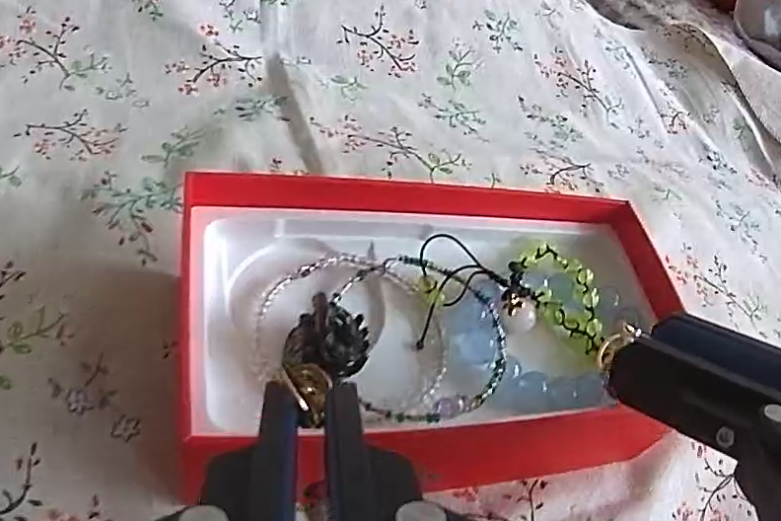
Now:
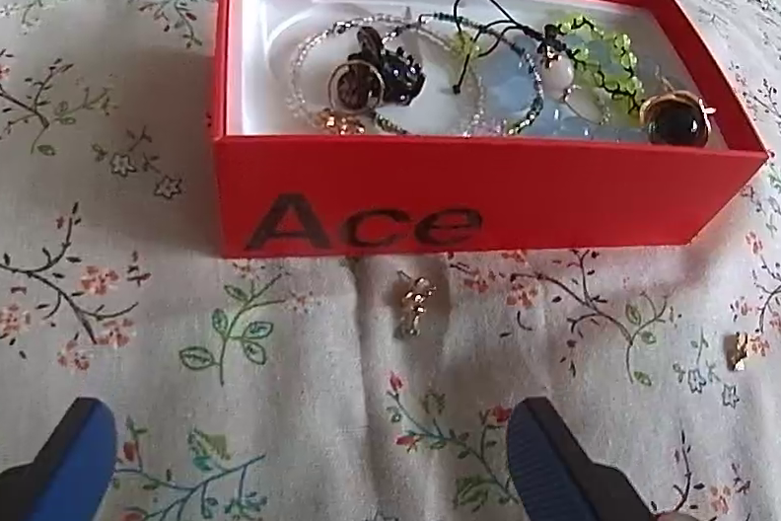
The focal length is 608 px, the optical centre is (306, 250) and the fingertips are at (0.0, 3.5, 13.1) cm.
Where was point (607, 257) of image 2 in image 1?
[556, 485]
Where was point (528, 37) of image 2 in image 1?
[492, 282]
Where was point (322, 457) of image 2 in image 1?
out of view
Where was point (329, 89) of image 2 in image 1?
[286, 349]
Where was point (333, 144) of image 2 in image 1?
[302, 443]
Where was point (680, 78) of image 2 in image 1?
[637, 302]
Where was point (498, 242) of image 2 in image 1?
[450, 482]
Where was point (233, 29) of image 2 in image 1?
[194, 273]
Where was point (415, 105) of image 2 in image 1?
[375, 360]
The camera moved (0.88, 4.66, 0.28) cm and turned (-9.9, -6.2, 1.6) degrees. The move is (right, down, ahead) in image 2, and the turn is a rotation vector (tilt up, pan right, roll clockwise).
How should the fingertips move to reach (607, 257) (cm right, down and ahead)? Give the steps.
In image 1: (556, 485)
Lens distortion: too large to triangulate
Depth by eye ≈ 19.5 cm
Right of the camera ≈ 10.6 cm
Down from the camera ≈ 0.2 cm
From the fingertips = (right, down, depth) - fingertips = (10.6, 0.2, 19.5) - (0.0, 3.5, 13.1) = (10.6, -3.3, 6.4) cm
Between the fingers? no
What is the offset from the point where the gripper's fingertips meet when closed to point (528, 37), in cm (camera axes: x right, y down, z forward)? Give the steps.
In image 1: (492, 282)
Lens distortion: too large to triangulate
Depth by eye ≈ 18.6 cm
Right of the camera ≈ 7.4 cm
Down from the camera ≈ -7.2 cm
From the fingertips = (right, down, depth) - fingertips = (7.4, -7.2, 18.6) - (0.0, 3.5, 13.1) = (7.4, -10.7, 5.5) cm
Between the fingers? no
